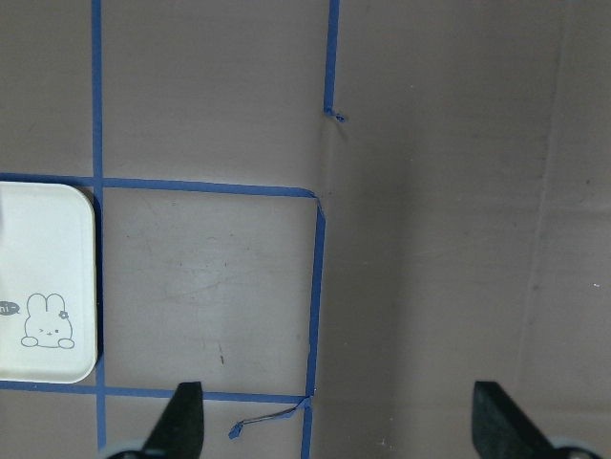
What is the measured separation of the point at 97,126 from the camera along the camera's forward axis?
0.462 m

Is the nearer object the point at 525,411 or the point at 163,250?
the point at 163,250

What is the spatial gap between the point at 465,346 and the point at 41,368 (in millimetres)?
483

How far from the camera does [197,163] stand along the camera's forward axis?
47.0cm

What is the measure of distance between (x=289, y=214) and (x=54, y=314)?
0.931 ft

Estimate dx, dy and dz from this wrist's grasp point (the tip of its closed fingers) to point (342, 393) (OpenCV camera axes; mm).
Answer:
(27, 130, 352)

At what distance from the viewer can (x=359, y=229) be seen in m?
0.483

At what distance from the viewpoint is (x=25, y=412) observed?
511 millimetres

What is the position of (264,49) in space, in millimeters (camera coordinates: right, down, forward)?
(-44, -186, 453)

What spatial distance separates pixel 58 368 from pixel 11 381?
0.058 meters

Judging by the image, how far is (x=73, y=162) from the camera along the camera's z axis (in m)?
0.468

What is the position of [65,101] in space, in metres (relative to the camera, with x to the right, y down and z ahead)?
(-0.251, -0.134, 0.458)

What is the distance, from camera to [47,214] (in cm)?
47.3

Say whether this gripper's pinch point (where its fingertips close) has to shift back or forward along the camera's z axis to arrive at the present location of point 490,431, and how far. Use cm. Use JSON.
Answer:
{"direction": "back", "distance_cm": 2.8}

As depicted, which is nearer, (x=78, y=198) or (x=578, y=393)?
(x=78, y=198)

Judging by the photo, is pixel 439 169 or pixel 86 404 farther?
pixel 86 404

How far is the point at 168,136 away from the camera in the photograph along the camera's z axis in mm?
465

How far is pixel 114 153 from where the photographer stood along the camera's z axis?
0.467 m

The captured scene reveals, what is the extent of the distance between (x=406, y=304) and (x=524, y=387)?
17.4cm

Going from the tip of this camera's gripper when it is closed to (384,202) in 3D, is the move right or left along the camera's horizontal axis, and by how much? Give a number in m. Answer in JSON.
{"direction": "right", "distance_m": 0.070}

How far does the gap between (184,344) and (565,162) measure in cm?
46.4

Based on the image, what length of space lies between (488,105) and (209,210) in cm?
31.5

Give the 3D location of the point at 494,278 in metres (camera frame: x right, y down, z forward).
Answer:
(0.207, 0.053, 0.494)

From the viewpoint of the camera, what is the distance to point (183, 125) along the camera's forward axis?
46.4cm

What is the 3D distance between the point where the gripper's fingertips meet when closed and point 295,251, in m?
0.328
